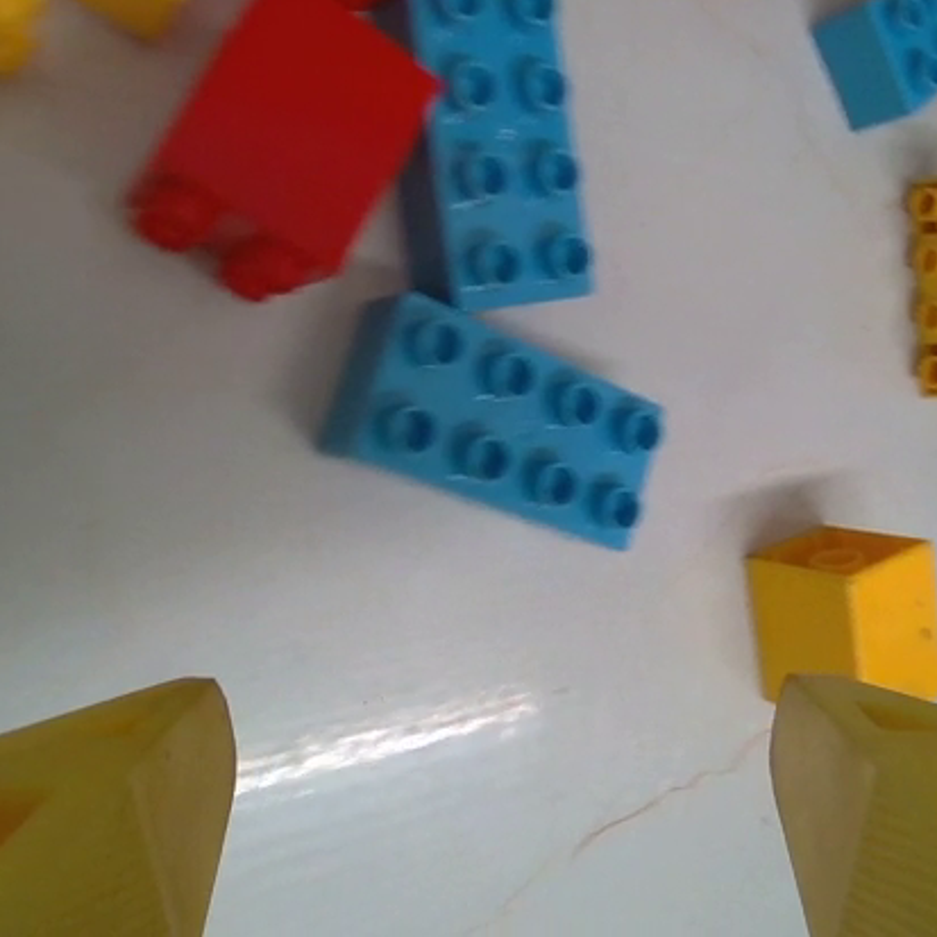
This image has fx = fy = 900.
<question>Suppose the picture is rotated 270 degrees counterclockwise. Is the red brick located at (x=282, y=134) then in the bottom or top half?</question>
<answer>top</answer>
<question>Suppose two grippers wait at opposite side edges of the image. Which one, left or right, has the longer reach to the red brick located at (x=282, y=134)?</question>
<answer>right</answer>
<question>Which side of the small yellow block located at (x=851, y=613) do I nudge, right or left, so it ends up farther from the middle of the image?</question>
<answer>left</answer>
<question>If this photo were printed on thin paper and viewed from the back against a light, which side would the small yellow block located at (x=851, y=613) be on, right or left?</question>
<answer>left</answer>
